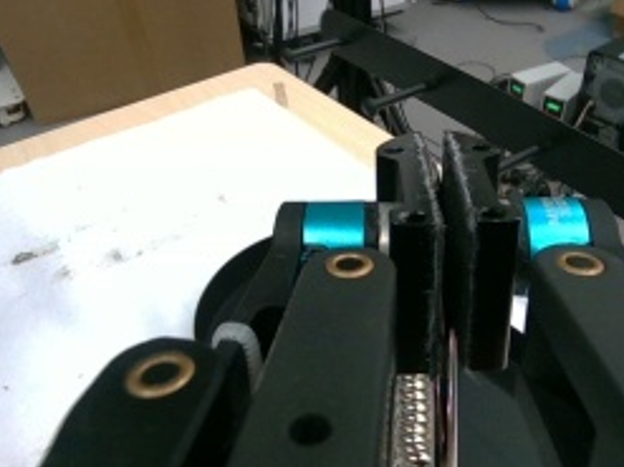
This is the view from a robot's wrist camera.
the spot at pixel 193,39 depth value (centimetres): 189.7
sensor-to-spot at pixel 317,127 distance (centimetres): 60.5
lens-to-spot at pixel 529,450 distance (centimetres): 30.0
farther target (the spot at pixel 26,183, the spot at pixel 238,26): spot at pixel 238,26
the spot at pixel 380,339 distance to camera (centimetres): 6.0
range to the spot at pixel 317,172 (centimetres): 52.0
